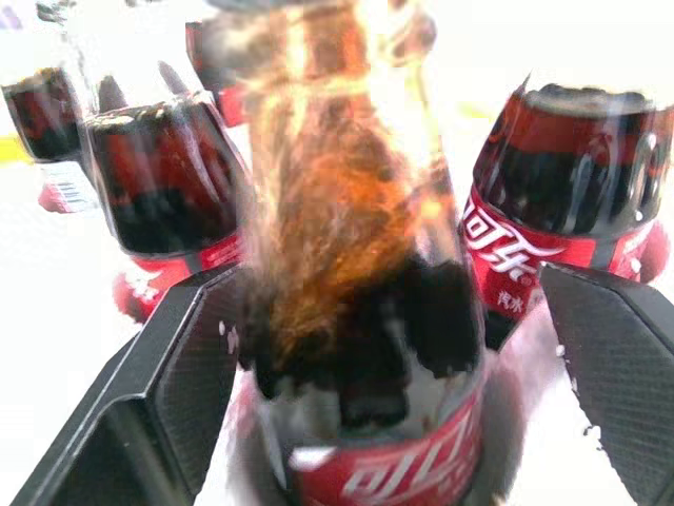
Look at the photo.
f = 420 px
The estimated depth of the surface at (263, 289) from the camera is 7.2 centimeters.
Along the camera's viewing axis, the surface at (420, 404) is 6.9 centimeters out.
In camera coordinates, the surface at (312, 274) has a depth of 6.7 centimeters.
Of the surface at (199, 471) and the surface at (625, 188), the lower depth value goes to the surface at (199, 471).
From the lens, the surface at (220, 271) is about 8.2 centimeters away.
